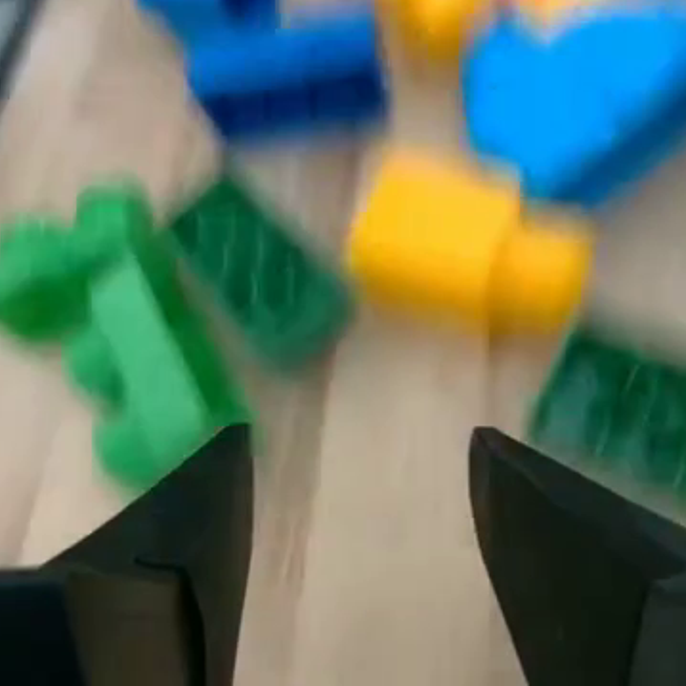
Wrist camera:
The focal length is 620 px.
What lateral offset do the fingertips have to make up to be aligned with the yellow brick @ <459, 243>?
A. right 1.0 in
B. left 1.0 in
A.
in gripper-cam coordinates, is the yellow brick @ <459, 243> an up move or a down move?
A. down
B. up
B.
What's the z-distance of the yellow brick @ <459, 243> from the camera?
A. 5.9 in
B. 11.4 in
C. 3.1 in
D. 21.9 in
A.
